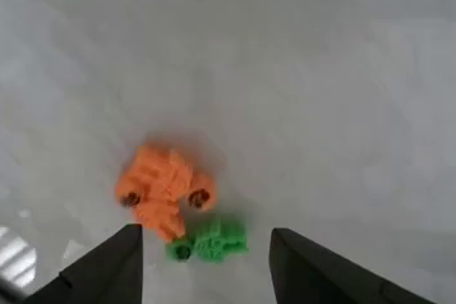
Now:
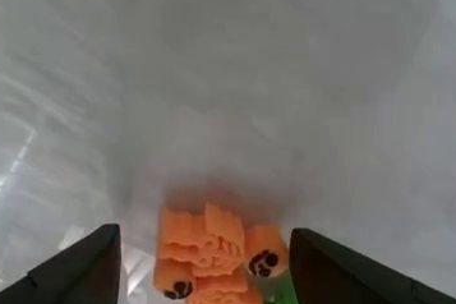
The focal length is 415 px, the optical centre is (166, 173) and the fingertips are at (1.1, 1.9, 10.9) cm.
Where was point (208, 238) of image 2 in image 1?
[168, 171]
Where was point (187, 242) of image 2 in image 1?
[153, 169]
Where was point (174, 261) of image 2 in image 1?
[138, 179]
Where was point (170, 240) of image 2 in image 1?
[142, 165]
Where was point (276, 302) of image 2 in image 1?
[196, 229]
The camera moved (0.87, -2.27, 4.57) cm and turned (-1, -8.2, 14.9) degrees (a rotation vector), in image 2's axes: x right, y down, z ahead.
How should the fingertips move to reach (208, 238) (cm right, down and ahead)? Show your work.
In image 1: (168, 171)
Lens distortion: small
With the camera's turn undone = (168, 171) rotated by (1, 8.2, -14.9) degrees = (226, 156)
Disparity in y = 156 - 238 = -82 px
Pixels from centre = 156 - 173 = -17 px
Depth = (focal length * move down - pixels from centre * move ahead) / disparity = (415 * (-2.27) - (-17) * 4.57) / (-82) = (-942.05 - (-77.69)) / (-82) = -864.36 / (-82) = 10.5 cm
Right of the camera = (x - centre x) * depth / focal length = (208 - 166) * 10.5 / 415 = 1.1 cm
Down from the camera = (y - centre y) * depth / focal length = (238 - 173) * 10.5 / 415 = 1.6 cm
From the fingertips = (right, down, depth) - fingertips = (1.1, 1.6, 10.5) - (1.1, 1.9, 10.9) = (0.0, -0.3, -0.4) cm
Is that point where the fingertips would close? yes
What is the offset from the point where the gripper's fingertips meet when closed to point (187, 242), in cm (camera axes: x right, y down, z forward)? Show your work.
In image 1: (153, 169)
Lens distortion: small
With the camera's turn undone = (153, 169) rotated by (1, 8.2, -14.9) degrees = (210, 158)
Disparity in y = 158 - 242 = -84 px
Pixels from centre = 158 - 173 = -15 px
Depth = (focal length * move down - pixels from centre * move ahead) / disparity = (415 * (-2.27) - (-15) * 4.57) / (-84) = (-942.05 - (-68.55)) / (-84) = -873.5 / (-84) = 10.4 cm
Right of the camera = (x - centre x) * depth / focal length = (187 - 166) * 10.4 / 415 = 0.5 cm
Down from the camera = (y - centre y) * depth / focal length = (242 - 173) * 10.4 / 415 = 1.7 cm
From the fingertips = (right, down, depth) - fingertips = (0.5, 1.7, 10.4) - (1.1, 1.9, 10.9) = (-0.6, -0.2, -0.5) cm
Is that point where the fingertips would close? yes
